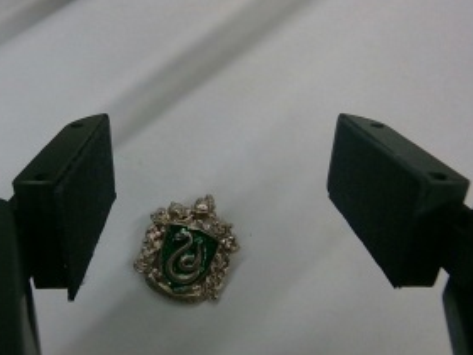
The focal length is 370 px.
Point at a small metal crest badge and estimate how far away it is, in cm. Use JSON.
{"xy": [188, 242], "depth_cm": 13.1}
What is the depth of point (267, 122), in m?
0.158
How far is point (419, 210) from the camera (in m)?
0.071
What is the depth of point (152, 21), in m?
0.174
